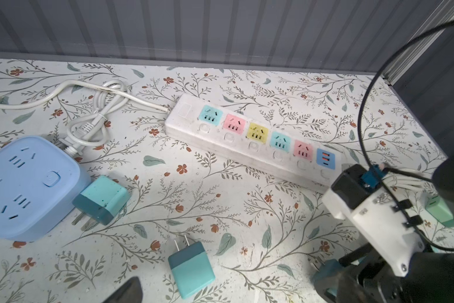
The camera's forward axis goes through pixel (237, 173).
1. Assuming camera axes x forward, y right, z up, what's the position vector of the teal plug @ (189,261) with respect to the gripper fingertips, in m?
0.129, -0.056, -0.041
